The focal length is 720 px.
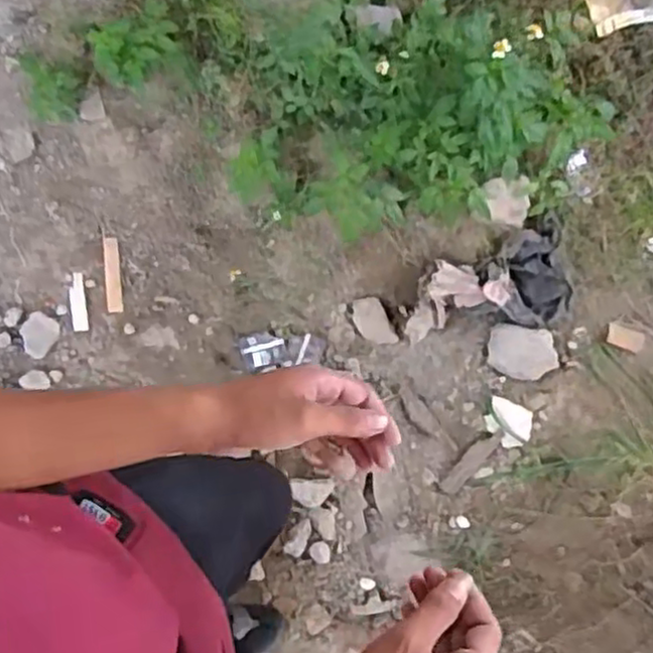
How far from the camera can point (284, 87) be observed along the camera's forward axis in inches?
56.42

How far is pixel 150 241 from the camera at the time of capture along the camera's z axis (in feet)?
5.111

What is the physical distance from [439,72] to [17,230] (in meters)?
0.923

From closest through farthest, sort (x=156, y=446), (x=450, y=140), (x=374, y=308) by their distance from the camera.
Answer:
(x=156, y=446) < (x=450, y=140) < (x=374, y=308)

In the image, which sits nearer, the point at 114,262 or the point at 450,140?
the point at 450,140

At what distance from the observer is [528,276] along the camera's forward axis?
1.455 m

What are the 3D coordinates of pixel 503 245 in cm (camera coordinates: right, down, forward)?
(35.0, -15.8, 147.2)

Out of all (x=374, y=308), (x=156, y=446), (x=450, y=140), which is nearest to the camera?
(x=156, y=446)

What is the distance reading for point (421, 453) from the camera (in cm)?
144.0

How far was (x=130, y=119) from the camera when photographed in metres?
1.514

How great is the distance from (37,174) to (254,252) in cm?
48.9

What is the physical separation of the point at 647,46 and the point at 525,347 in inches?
28.51

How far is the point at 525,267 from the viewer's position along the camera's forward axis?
1.457 metres

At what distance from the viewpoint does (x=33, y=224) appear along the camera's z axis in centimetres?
152.5

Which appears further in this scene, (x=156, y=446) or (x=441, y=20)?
(x=441, y=20)

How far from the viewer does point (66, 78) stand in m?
1.440

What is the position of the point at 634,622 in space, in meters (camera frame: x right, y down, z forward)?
(0.551, 0.535, 1.294)

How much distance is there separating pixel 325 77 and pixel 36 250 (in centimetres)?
69.9

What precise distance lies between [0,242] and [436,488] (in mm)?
1043

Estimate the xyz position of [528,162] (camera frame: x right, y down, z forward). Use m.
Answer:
(0.400, -0.324, 1.485)

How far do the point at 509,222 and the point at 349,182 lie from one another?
0.347 metres

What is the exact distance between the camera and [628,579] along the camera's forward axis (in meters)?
1.318
